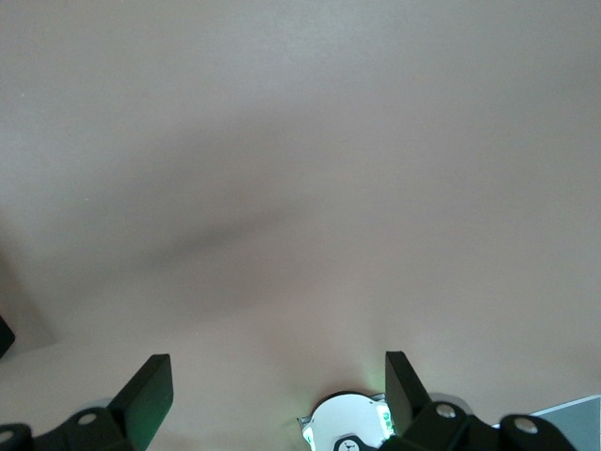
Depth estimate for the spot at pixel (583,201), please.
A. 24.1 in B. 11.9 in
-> A.
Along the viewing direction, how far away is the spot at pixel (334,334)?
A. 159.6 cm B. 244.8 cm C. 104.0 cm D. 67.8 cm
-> D.
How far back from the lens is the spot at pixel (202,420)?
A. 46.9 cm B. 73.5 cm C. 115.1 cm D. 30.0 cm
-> B.
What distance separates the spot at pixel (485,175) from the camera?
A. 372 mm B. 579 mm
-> B.
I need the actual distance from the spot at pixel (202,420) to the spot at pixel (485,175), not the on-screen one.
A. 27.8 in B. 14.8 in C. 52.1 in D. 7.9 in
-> A.
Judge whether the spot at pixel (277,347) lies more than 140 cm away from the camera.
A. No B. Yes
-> A.
